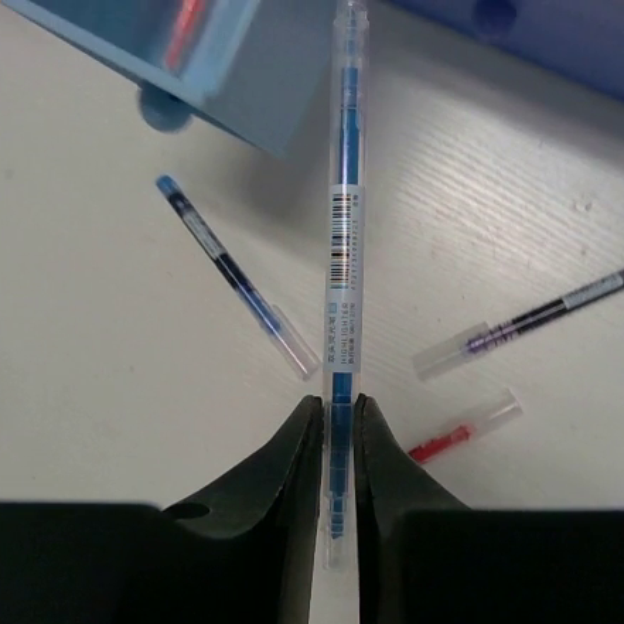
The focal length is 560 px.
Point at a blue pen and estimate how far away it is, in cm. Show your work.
Position in the image: (280, 331)
Endpoints: (160, 177), (312, 372)
Size in the image = sqrt((312 - 160)^2 + (372 - 177)^2) = 247 px
Physical size ≈ 14.2 cm
Distance = focal length * physical size / size in the image = 560 * 14.2 / 247 = 32.2 cm
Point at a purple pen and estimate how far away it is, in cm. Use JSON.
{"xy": [478, 340], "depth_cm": 29.1}
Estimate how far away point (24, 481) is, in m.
0.36
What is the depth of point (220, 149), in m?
0.32
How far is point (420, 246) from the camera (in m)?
0.30
